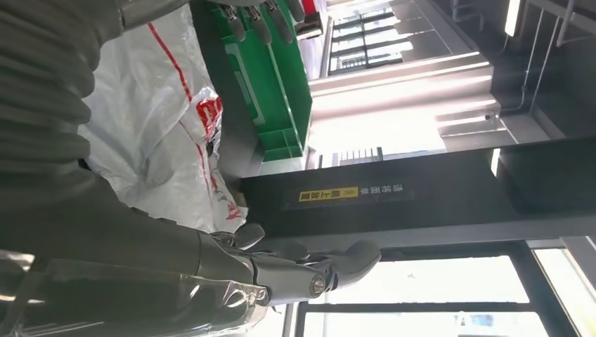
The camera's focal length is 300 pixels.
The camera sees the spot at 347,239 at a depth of 0.358 m.
